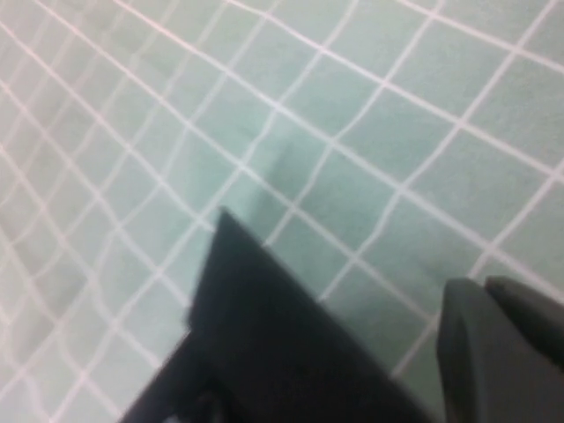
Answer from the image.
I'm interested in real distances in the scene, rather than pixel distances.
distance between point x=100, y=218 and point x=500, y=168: 271 mm
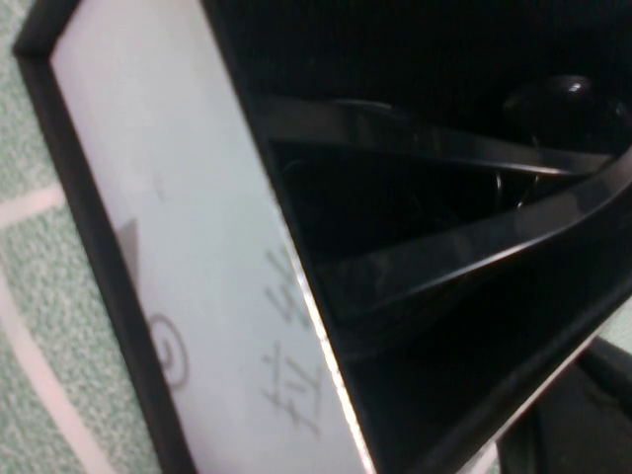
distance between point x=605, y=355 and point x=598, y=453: 31 mm
